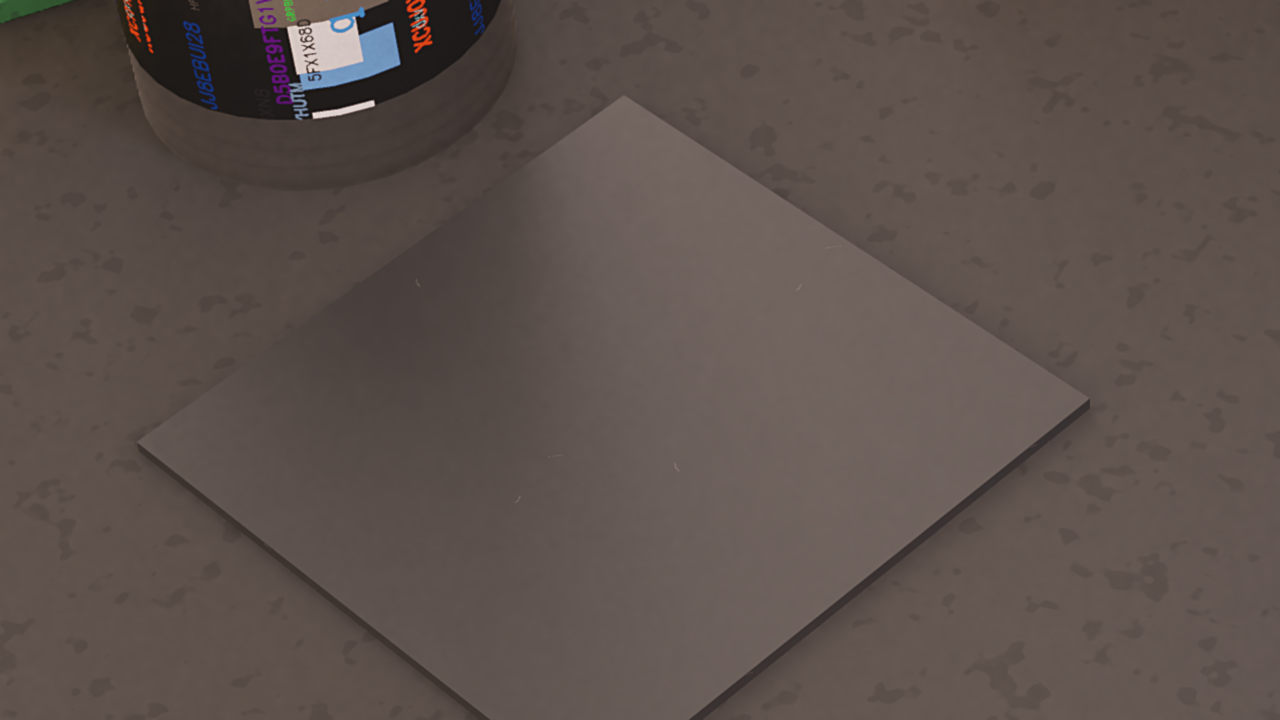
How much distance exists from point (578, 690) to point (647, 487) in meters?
0.038

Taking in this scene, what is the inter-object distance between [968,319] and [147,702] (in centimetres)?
13.2

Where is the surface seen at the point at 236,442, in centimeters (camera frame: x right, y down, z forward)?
(-5.9, 1.2, 64.3)

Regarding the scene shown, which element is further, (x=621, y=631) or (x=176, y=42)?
(x=176, y=42)

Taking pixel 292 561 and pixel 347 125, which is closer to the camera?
pixel 292 561

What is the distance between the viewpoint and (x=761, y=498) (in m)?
0.625

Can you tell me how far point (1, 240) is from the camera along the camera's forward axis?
680 millimetres

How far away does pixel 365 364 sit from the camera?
651 mm

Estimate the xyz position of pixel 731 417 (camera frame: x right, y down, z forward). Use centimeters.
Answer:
(1.3, 0.8, 63.6)

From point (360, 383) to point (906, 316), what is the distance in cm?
8.0

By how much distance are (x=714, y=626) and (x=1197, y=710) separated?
6.7 centimetres

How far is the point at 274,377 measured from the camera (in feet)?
2.136

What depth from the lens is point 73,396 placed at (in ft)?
2.150

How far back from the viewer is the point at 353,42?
0.661 m

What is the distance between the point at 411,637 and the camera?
61.3 centimetres

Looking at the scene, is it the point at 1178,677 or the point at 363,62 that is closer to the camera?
the point at 1178,677

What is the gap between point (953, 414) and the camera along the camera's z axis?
24.90 inches

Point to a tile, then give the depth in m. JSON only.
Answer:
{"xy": [612, 433], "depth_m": 0.636}
